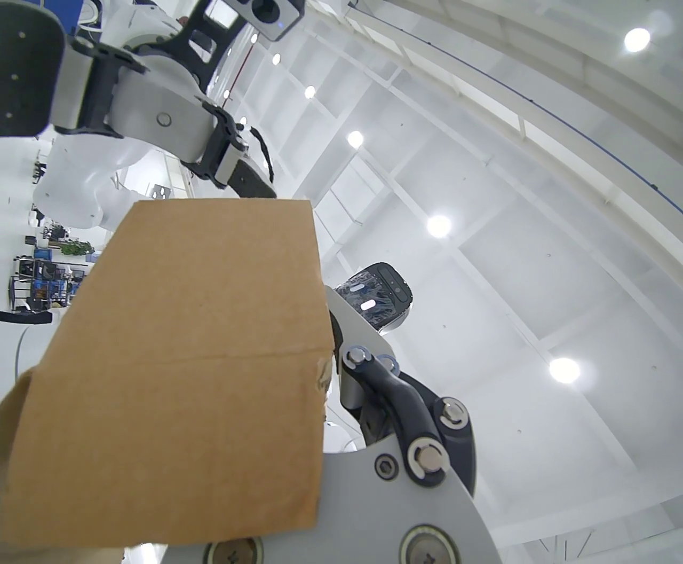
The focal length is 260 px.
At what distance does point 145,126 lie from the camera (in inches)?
6.06

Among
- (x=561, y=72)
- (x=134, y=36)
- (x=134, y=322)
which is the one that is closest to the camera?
(x=134, y=322)

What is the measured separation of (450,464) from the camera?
64mm

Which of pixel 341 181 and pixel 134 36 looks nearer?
pixel 134 36

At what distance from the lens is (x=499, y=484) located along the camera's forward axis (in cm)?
409.2

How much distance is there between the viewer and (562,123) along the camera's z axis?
3250 mm

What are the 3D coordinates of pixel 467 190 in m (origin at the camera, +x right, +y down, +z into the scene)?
(2.562, -1.855, 4.763)

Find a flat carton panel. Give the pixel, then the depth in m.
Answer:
[187, 348], 0.060 m

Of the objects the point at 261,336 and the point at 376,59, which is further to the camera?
the point at 376,59

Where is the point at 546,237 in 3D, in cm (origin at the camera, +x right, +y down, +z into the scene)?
(343.2, -81.9, 395.7)

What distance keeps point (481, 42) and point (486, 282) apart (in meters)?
3.994

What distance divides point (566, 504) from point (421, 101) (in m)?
7.732

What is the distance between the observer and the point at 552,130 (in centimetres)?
332.2

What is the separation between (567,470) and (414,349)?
2972 mm

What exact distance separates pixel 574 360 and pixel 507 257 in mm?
1868

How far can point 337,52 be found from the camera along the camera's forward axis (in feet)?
19.402

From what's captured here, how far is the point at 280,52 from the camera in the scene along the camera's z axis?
22.454 ft

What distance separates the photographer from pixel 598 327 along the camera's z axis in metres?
3.477
